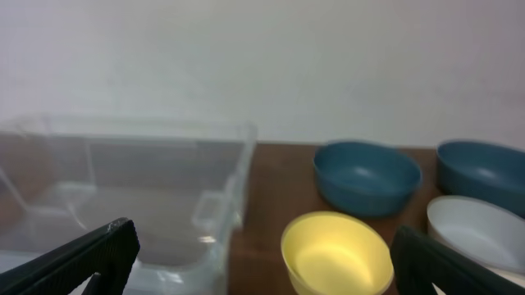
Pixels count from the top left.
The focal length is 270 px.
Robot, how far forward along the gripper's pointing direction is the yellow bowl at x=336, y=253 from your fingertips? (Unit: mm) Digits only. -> 181
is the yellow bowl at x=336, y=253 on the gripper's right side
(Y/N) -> Y
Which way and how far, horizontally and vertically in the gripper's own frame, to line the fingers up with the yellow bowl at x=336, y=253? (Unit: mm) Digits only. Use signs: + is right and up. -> 97, -195
